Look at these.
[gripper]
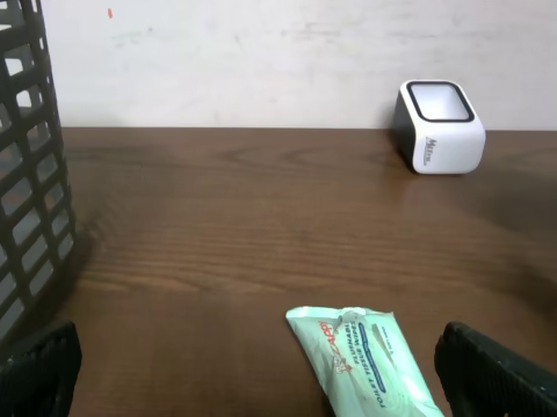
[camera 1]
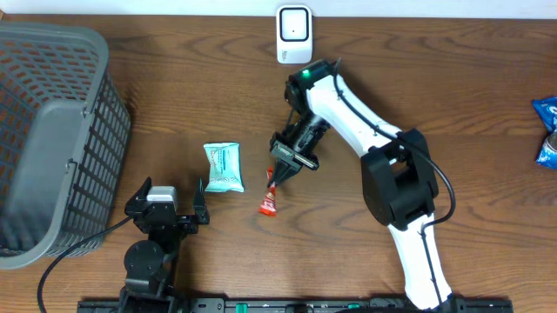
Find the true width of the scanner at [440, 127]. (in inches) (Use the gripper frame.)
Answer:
About 4.7 inches, judging by the image.
